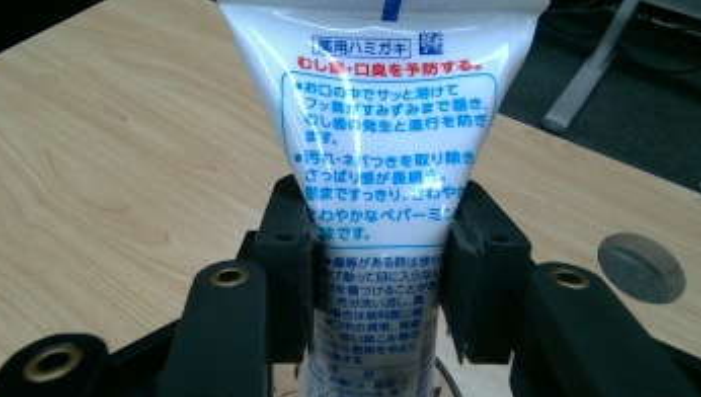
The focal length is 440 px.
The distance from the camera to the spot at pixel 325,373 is 4 inches.
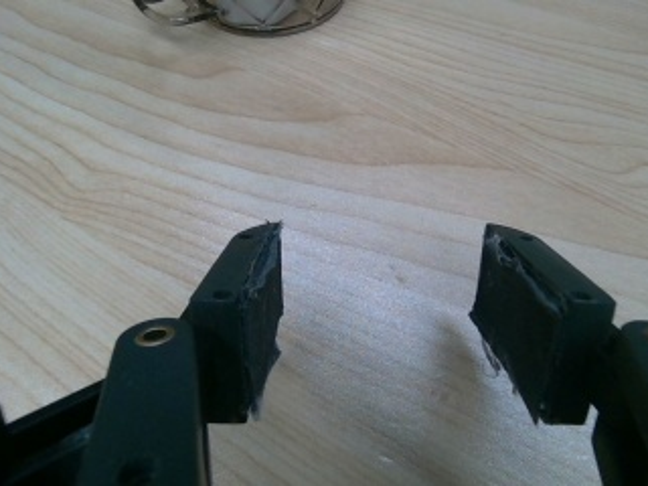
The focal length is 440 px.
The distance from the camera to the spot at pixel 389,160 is 6 inches.
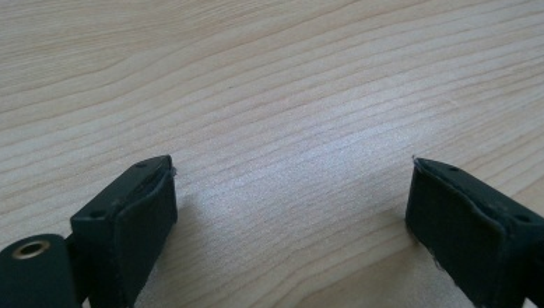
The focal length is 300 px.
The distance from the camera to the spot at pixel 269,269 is 4 inches.
